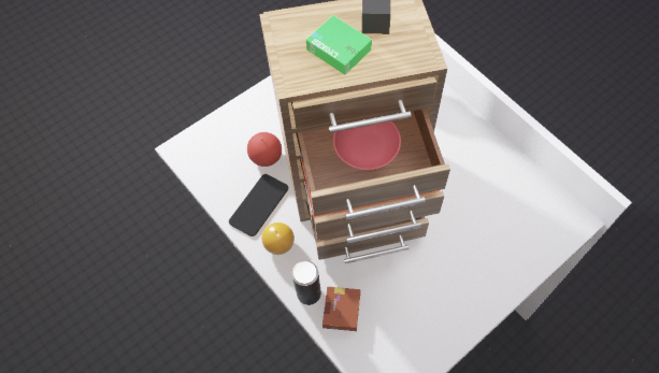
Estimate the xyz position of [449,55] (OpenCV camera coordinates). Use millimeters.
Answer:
(297, -324, 1518)

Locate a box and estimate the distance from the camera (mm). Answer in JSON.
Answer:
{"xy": [339, 44], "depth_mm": 1032}

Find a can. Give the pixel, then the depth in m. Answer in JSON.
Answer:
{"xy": [306, 282], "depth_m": 1.219}

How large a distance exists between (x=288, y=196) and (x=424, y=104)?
48.2cm

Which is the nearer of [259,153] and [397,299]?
[397,299]

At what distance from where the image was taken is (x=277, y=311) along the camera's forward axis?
2124mm

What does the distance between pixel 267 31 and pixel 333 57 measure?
142 millimetres

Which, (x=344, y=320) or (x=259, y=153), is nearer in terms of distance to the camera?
(x=344, y=320)

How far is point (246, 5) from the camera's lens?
2792 mm

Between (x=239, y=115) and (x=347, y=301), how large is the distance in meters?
0.565

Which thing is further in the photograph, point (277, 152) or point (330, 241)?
point (277, 152)

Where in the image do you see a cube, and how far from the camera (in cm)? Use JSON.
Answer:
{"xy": [376, 13], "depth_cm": 103.5}

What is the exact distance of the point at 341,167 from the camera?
1160 mm

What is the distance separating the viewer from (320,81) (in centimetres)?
103.1

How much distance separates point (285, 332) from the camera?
208.8 cm

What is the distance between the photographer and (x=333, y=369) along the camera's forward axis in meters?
2.023

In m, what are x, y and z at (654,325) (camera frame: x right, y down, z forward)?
(1.119, 0.478, 2.048)

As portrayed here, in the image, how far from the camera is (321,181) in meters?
1.147

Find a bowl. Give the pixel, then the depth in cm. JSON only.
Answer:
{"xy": [368, 145], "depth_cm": 117.6}

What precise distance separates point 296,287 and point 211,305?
968 mm

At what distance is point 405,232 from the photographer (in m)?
1.339
